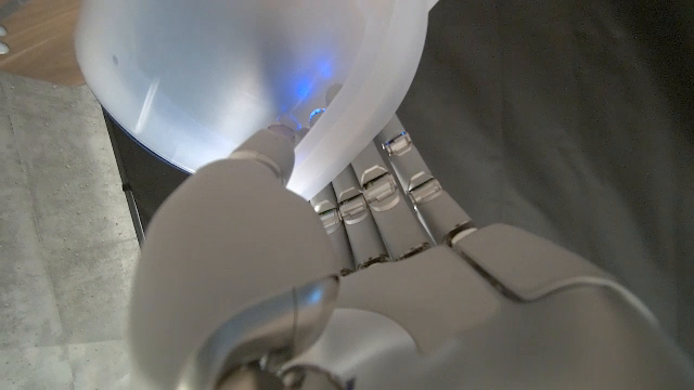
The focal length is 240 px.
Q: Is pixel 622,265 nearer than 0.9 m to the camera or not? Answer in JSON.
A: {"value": true}
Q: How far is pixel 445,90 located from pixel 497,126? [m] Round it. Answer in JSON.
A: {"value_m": 0.11}
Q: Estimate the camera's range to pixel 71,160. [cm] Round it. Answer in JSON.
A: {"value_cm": 77}
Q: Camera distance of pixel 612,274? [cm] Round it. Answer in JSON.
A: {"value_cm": 41}
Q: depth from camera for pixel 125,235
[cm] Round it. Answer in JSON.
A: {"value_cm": 91}
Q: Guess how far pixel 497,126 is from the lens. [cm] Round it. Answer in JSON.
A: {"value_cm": 44}
